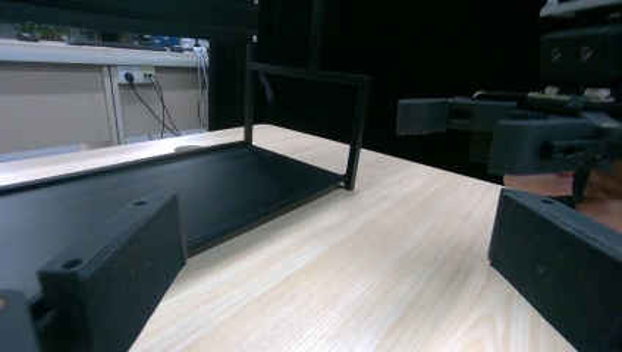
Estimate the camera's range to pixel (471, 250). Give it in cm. about 27.8 centimeters
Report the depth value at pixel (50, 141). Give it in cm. about 133.2 centimeters
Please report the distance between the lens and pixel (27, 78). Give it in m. about 1.228 meters
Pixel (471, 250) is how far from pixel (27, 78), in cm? about 162.6 centimeters
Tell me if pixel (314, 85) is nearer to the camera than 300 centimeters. yes
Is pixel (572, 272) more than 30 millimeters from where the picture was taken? yes
